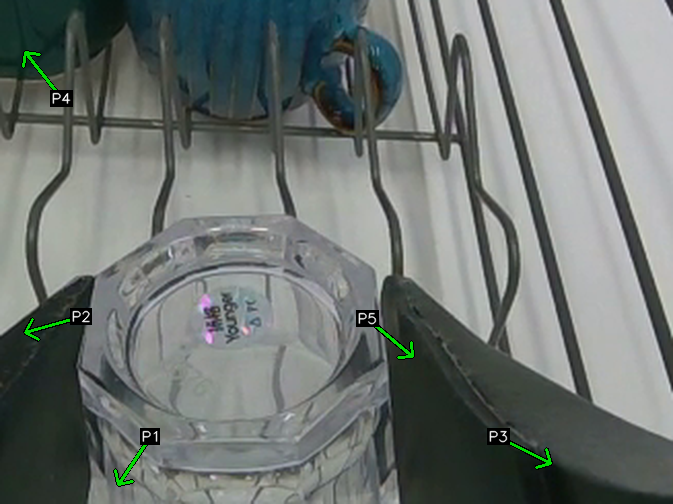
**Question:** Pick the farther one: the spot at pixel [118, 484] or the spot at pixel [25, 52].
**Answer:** The spot at pixel [25, 52].

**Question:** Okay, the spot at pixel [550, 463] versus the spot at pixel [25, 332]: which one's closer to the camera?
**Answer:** The spot at pixel [550, 463].

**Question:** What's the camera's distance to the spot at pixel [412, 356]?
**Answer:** 12.2 centimetres.

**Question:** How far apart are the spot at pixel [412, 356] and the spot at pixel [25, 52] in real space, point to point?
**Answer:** 19.3 centimetres.

